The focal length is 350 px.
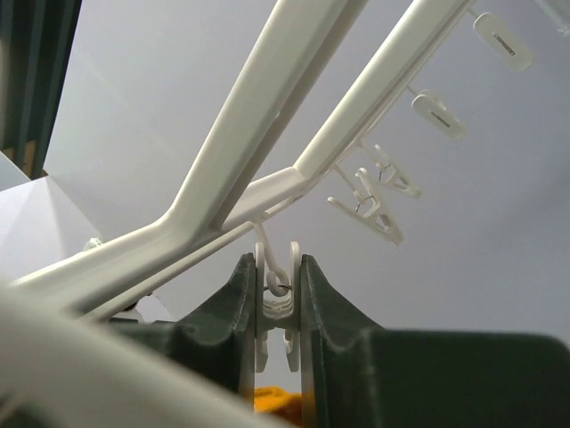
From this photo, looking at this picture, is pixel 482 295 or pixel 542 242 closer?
pixel 542 242

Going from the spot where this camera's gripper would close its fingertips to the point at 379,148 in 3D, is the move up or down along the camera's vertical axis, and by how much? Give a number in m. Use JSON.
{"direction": "up", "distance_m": 0.111}

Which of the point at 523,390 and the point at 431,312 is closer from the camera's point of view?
the point at 523,390

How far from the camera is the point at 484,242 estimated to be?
45.2 cm

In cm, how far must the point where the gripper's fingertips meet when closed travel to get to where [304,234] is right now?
44.7

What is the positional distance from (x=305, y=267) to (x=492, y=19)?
0.376 m

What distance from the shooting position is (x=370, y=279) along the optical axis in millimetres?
564

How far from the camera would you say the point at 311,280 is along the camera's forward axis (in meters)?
0.110

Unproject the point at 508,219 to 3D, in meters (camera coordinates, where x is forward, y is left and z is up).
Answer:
(0.427, -0.274, -0.002)

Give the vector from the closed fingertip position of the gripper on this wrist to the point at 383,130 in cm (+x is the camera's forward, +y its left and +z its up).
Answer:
(31.1, -13.1, 13.4)

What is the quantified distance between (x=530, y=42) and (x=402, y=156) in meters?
0.174

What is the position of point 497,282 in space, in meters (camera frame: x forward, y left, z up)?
(0.464, -0.284, -0.086)

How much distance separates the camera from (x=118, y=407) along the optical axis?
0.031m

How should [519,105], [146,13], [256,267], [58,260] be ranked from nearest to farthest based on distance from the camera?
[256,267] → [519,105] → [146,13] → [58,260]

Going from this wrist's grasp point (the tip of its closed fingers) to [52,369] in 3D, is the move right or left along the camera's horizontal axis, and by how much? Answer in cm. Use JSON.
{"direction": "left", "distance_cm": 2.0}

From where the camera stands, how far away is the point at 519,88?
1.214 ft

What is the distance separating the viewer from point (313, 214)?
57.0cm

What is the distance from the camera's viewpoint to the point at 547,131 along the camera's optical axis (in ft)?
1.223

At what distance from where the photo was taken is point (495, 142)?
0.400 meters

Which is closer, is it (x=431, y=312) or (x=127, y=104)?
(x=431, y=312)

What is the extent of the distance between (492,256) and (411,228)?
10.7 cm

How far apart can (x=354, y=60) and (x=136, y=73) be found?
0.421 metres

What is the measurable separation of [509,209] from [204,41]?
49.8cm

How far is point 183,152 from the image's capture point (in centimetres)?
66.0

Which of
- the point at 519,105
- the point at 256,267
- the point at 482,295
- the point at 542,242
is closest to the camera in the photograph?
the point at 256,267

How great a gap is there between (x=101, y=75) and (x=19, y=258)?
450mm

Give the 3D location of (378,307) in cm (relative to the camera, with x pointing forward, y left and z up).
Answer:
(57.7, -15.3, -14.7)
